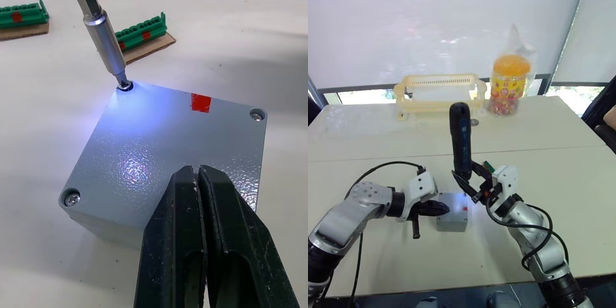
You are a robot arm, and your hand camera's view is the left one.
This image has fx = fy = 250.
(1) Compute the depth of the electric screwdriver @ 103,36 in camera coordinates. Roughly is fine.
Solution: about 9 cm
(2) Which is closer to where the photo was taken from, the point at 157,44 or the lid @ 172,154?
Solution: the lid @ 172,154
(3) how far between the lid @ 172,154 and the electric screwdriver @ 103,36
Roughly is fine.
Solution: about 5 cm
